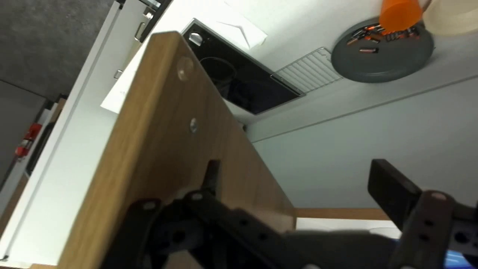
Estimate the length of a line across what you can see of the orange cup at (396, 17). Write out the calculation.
True size ≈ 8.9 cm
Edge pixels: (379, 17), (421, 17)
Apparent size = 421 - 379 = 42 px
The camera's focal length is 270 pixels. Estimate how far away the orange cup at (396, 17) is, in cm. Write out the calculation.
Distance from the camera = focal length · true size / apparent size = 270 · 8.9 / 42 = 57.2 cm
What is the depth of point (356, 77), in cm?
85.2
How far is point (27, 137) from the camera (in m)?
3.682
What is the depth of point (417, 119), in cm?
75.1
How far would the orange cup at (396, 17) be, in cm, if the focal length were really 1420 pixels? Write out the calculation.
Distance from the camera = focal length · true size / apparent size = 1420 · 8.9 / 42 = 300.9 cm
